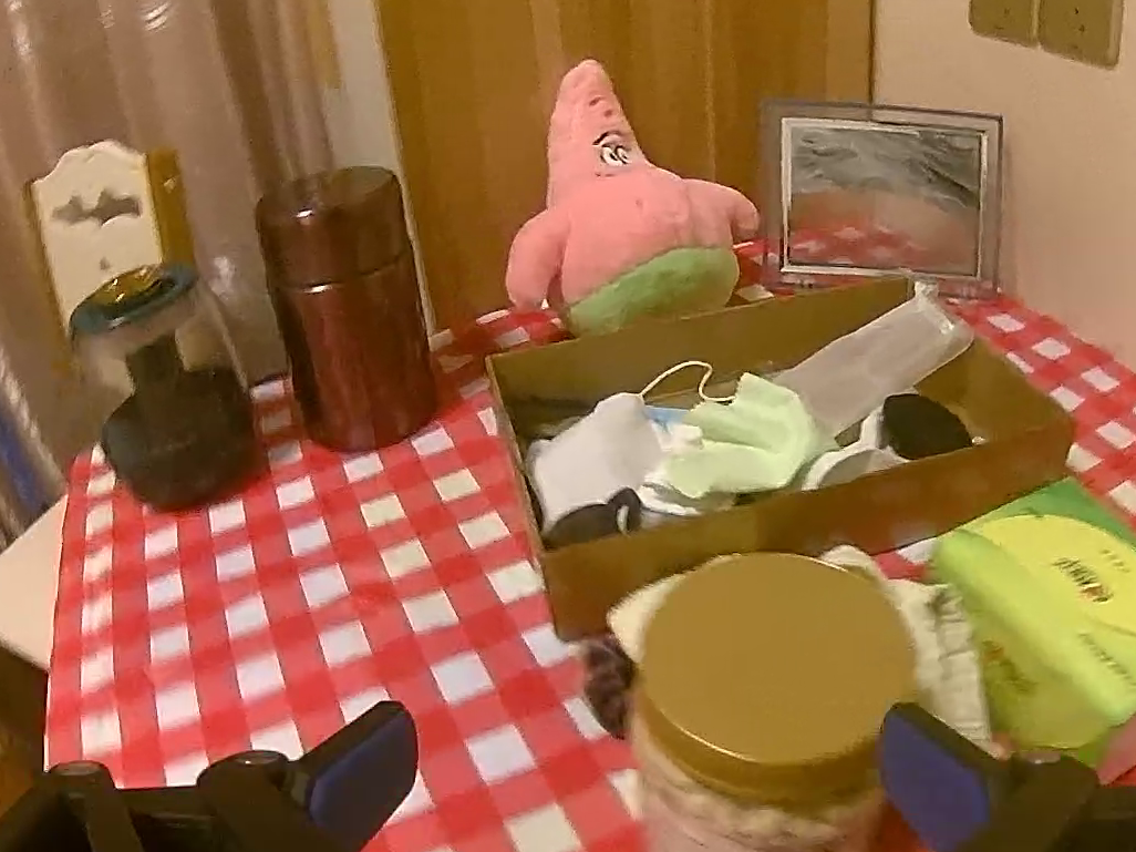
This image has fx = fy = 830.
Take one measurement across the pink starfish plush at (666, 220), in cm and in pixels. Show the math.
Actual size ≈ 16.3 cm
Edge pixels: (548, 185), (735, 241)
Apparent size = sqrt((735 - 548)^2 + (241 - 185)^2) = 195 px
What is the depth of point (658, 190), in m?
0.619
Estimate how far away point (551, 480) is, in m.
0.483
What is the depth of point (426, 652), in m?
0.448
